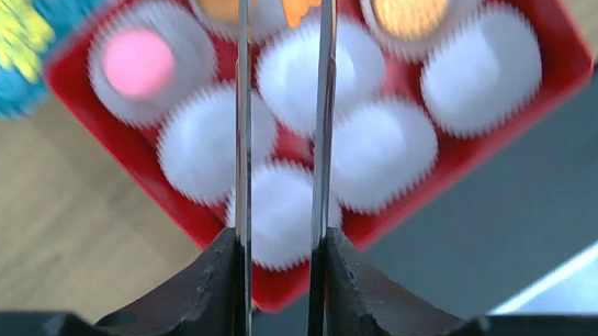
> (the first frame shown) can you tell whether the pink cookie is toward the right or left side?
left
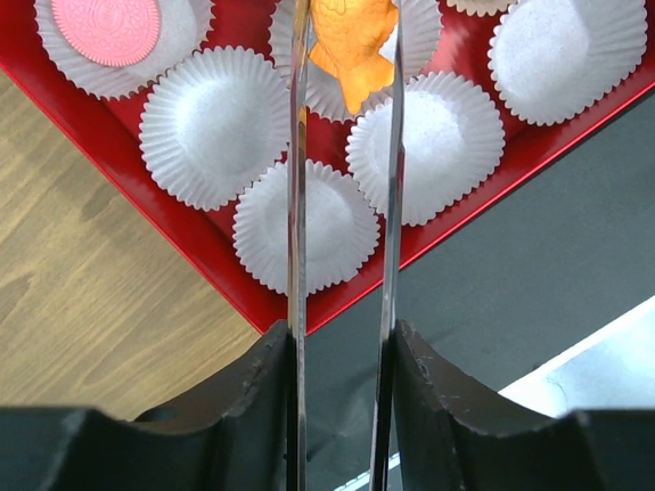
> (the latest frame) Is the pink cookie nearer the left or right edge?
left
